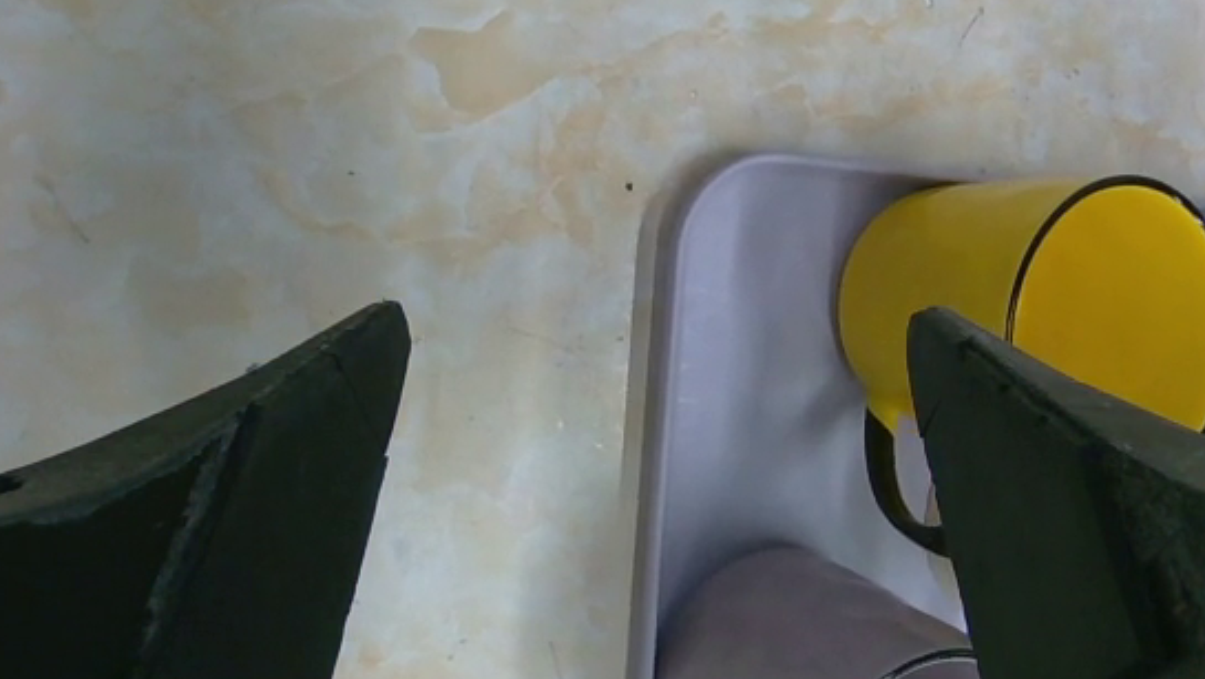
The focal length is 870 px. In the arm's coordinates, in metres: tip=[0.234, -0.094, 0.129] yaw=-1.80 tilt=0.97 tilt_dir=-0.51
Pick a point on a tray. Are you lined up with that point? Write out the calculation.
Tray: pixel (746, 394)
Spot straight below the gripper: (515, 298)
Gap right in the image: about 0.077 m
Gap up in the image: about -0.033 m
Image right, in the arm's axes = (cos(yaw), sin(yaw)) = (cos(-1.80), sin(-1.80)) = (-0.227, -0.974)
Image up, in the arm's axes = (-sin(yaw), cos(yaw)) = (0.974, -0.227)
Move = gap right * image right + gap up * image up = 0.077 * (-0.227, -0.974) + (-0.033) * (0.974, -0.227) = (-0.050, -0.068) m
New position = tip + move = (0.234, -0.094) + (-0.050, -0.068) = (0.184, -0.162) m
Distance to move = sqrt((-0.050)^2 + (-0.068)^2) = 0.084 m
Lined up (within 0.02 m)? 0.084 >= 0.02, so no
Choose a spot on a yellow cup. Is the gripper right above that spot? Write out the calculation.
Yellow cup: pixel (1099, 273)
Spot straight below the gripper: (515, 298)
Gap right in the image: about 0.171 m
Gap up in the image: about 0.007 m
Image right, in the arm's axes = (cos(yaw), sin(yaw)) = (cos(-1.80), sin(-1.80)) = (-0.227, -0.974)
Image up, in the arm's axes = (-sin(yaw), cos(yaw)) = (0.974, -0.227)
Move = gap right * image right + gap up * image up = 0.171 * (-0.227, -0.974) + 0.007 * (0.974, -0.227) = (-0.032, -0.168) m
New position = tip + move = (0.234, -0.094) + (-0.032, -0.168) = (0.202, -0.262) m
Distance to move = sqrt((-0.032)^2 + (-0.168)^2) = 0.171 m
Lined up (within 0.02 m)? 0.171 >= 0.02, so no
